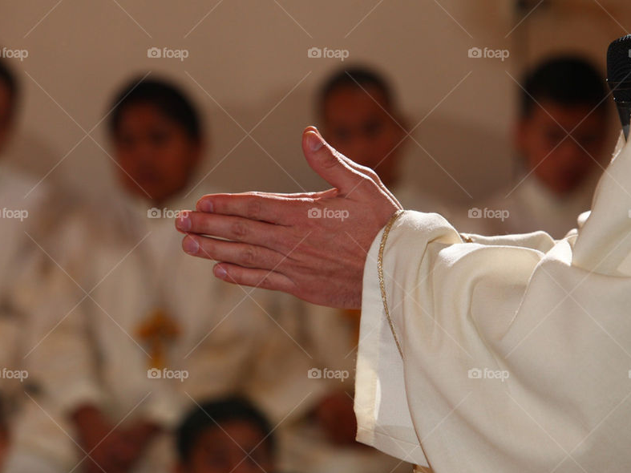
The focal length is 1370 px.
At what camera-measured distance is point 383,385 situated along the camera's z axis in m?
1.55

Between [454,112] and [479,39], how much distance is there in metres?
0.30

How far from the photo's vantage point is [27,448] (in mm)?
3954

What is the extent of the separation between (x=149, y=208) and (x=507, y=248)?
10.5 feet

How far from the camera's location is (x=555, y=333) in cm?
123

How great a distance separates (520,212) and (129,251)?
153 centimetres

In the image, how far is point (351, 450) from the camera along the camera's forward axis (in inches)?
165

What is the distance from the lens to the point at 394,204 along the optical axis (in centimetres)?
161

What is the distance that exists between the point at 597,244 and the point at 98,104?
3.55 metres

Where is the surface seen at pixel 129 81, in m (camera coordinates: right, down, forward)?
(-0.62, -0.52, 4.58)

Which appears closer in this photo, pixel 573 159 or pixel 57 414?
pixel 57 414

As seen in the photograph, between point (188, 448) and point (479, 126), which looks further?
point (479, 126)

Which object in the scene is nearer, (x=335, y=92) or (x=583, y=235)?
(x=583, y=235)

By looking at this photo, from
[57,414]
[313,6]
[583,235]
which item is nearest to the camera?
[583,235]

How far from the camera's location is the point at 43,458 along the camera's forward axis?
13.0 ft

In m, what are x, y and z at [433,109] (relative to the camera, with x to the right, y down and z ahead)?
(0.43, -0.46, 5.00)

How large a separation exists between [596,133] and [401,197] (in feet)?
3.07

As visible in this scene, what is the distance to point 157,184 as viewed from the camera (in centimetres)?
445

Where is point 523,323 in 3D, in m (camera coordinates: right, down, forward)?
(0.19, 0.08, 1.25)

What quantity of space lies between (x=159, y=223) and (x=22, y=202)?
442mm

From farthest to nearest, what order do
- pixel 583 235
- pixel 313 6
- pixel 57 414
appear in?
1. pixel 313 6
2. pixel 57 414
3. pixel 583 235

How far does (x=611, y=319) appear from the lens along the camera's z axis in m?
1.18

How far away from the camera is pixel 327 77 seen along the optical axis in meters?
4.77
